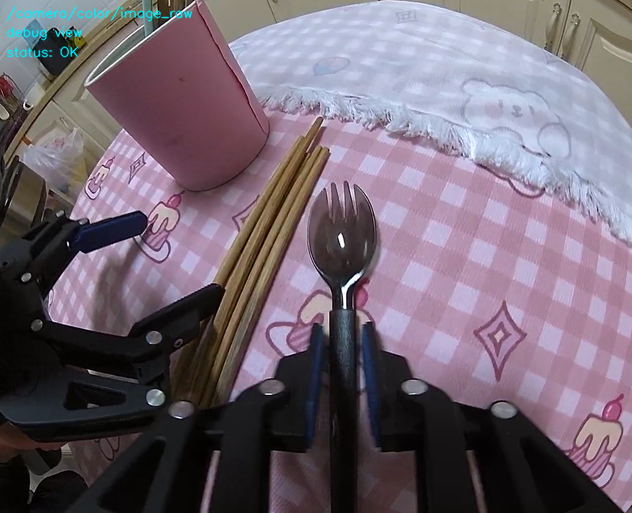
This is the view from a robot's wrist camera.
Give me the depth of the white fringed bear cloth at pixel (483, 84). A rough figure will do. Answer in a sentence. That's 156 mm.
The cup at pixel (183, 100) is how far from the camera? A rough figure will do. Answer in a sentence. The camera is 125 mm from the cup at pixel (183, 100).
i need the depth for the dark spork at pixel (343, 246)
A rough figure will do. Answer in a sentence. The dark spork at pixel (343, 246) sits about 134 mm away.
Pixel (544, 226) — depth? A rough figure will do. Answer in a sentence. Its depth is about 117 mm.
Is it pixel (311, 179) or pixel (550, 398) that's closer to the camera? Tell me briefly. pixel (550, 398)
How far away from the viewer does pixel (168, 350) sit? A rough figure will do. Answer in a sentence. That's 109 mm.
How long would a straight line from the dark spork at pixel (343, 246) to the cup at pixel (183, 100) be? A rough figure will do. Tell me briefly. Estimated: 112 mm.
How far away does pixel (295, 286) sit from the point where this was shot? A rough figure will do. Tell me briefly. 145 mm or so.
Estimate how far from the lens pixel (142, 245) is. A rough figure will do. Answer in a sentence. The depth is 190 mm.
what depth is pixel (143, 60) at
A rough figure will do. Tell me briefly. Maybe 95 mm.
